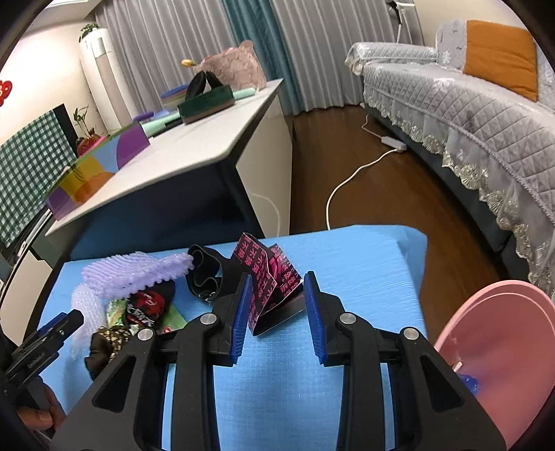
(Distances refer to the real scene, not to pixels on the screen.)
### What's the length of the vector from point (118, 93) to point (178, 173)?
A straight line from point (118, 93) to point (178, 173) would be 204.7cm long.

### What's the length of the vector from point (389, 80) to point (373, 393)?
A straight line from point (389, 80) to point (373, 393) would be 111.5cm long.

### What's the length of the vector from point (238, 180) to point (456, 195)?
A straight line from point (238, 180) to point (456, 195) would be 67.7cm long.

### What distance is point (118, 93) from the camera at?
From where the picture was taken, point (118, 93) is about 121.6cm away.

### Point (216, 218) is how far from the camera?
Looking through the camera, point (216, 218) is about 21.6cm away.

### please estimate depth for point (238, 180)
The depth of point (238, 180) is 19.5cm.

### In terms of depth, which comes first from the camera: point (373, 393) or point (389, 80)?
Looking at point (373, 393) and point (389, 80), the camera sits closer to point (373, 393).

